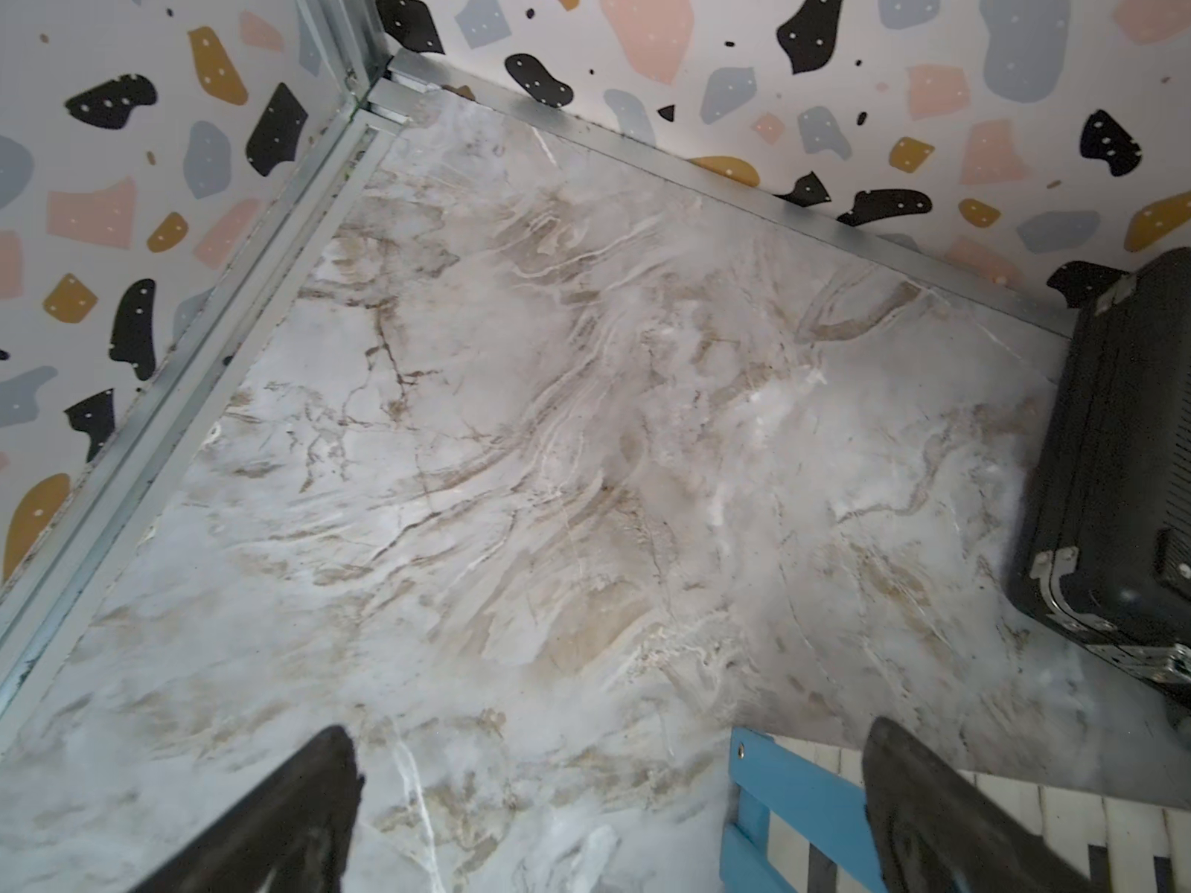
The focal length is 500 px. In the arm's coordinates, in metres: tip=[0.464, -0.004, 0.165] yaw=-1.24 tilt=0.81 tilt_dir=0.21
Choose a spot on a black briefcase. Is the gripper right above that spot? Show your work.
Black briefcase: pixel (1179, 478)
Where the gripper would land: (570, 688)
Gap right in the picture ≈ 0.271 m
Gap up in the picture ≈ 0.084 m
Picture right, in the arm's axes = (cos(yaw), sin(yaw)) = (cos(-1.24), sin(-1.24)) = (0.325, -0.946)
Picture up, in the arm's axes = (-sin(yaw), cos(yaw)) = (0.946, 0.325)
Move = gap right × picture right + gap up × picture up = 0.271 × (0.325, -0.946) + 0.084 × (0.946, 0.325) = (0.168, -0.229) m
Target = tip + move = (0.464, -0.004) + (0.168, -0.229) = (0.632, -0.233) m
Length of the move = √(0.168² + (-0.229)²) = 0.284 m
Lined up (within 0.02 m)? 0.284 ≥ 0.02, so no
